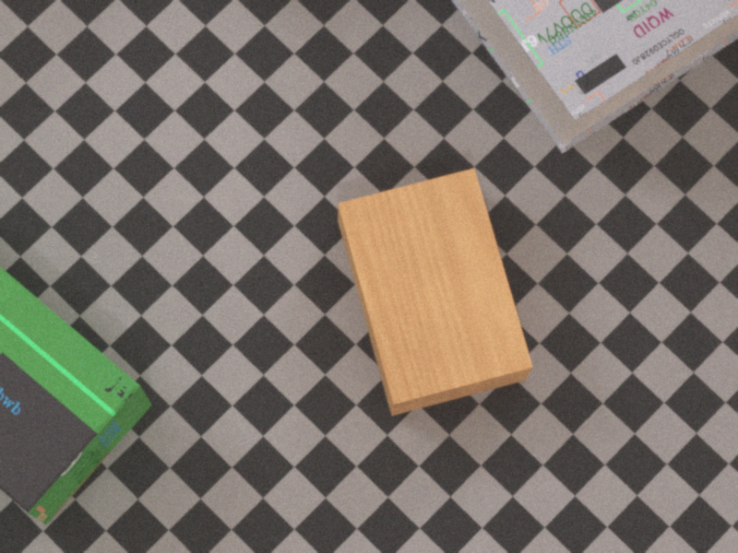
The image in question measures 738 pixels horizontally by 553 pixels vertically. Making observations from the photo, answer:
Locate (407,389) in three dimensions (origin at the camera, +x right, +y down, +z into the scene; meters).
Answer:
(0.011, 0.032, 0.553)

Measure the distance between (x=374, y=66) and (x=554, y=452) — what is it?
0.130m

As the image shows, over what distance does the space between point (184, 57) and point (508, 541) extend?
0.580 ft

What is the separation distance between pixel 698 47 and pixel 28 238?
0.687 ft

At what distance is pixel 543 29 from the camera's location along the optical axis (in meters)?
0.564

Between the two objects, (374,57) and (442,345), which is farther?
(374,57)

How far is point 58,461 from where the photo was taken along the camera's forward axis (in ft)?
1.746

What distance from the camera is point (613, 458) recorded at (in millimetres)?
570

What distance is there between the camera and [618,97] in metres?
0.578

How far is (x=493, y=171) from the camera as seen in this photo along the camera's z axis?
0.589 m

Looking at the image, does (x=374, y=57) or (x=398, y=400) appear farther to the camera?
(x=374, y=57)

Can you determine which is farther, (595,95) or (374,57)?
(374,57)

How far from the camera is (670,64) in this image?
583 millimetres

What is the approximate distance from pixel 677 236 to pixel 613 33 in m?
0.066

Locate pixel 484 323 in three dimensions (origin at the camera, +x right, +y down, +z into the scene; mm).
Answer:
(33, 14, 557)

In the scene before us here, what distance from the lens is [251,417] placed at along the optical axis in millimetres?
572

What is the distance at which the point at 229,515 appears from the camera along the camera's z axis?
56.5 cm
